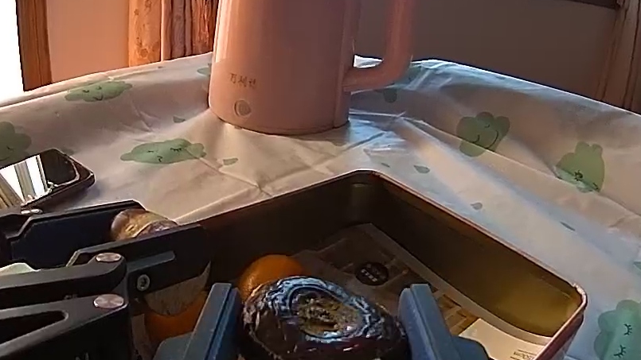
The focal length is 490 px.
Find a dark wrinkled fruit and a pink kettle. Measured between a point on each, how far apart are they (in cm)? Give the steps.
Dark wrinkled fruit: pixel (318, 345), depth: about 10.4 cm
Pink kettle: pixel (282, 76), depth: about 42.2 cm
Difference across the image: about 12.5 cm
Depth difference = 42.2 - 10.4 = 31.8 cm
Total distance = sqrt(difference across the image^2 + depth difference^2) = sqrt(12.5^2 + 31.8^2) = 34.2 cm
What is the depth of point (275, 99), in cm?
42.9
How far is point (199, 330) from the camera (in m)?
0.097
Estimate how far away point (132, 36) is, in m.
0.974
